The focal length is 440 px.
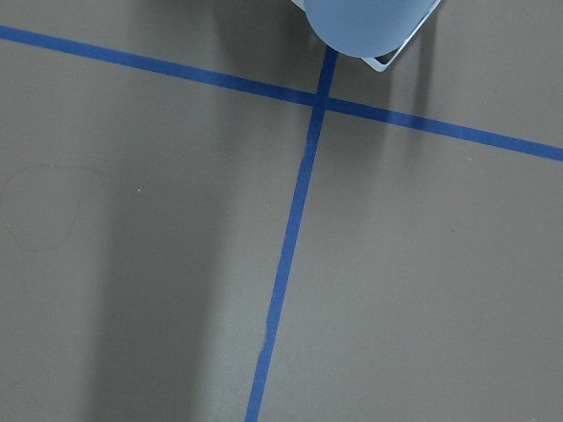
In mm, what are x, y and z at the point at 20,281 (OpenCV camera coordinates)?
(-207, 56, 353)

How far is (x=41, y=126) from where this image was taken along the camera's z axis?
34.7 cm

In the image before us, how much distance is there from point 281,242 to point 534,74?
24.1cm

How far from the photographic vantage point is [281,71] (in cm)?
34.8

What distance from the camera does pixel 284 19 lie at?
346 millimetres

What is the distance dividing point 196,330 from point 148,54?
221mm

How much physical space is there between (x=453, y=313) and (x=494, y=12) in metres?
0.242

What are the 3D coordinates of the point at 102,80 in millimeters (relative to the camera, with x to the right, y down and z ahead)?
(-139, -102, 346)

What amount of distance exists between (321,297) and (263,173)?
110 mm

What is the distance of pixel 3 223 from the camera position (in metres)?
0.351

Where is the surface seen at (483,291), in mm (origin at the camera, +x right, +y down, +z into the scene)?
(164, 66, 358)

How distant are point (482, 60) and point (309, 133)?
0.149 metres

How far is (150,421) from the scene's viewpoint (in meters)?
0.360

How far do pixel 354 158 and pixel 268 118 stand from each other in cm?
7.5

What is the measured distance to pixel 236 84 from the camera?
13.67 inches

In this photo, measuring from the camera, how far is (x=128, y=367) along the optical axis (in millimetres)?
358

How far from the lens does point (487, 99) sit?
351 mm

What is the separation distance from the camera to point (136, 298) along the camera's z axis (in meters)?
0.355
